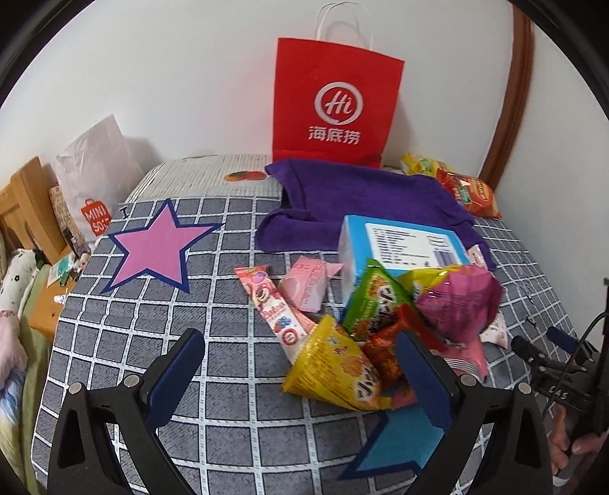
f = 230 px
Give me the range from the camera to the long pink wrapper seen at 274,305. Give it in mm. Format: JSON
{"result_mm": 206}
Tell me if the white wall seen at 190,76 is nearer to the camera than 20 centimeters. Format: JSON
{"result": false}
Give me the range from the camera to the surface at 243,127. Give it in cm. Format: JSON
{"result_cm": 45.6}
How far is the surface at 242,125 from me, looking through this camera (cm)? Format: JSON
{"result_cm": 45.1}
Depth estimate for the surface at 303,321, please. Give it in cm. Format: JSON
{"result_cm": 19.2}
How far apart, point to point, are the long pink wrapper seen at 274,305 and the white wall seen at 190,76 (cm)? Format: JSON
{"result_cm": 50.4}
